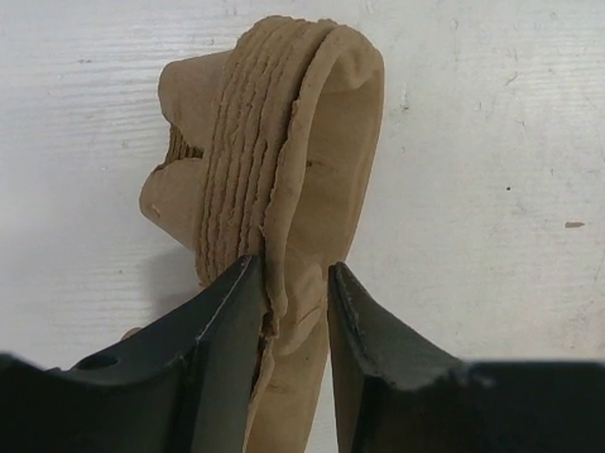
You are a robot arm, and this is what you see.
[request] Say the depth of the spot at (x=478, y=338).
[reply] That's 28.8 centimeters.
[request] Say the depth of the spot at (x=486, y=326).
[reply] That's 28.7 centimeters.
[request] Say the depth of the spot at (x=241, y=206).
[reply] That's 15.5 centimeters.
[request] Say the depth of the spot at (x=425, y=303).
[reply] That's 27.7 centimeters.
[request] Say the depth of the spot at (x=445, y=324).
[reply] That's 28.2 centimeters.
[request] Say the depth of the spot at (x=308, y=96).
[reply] That's 14.4 centimeters.
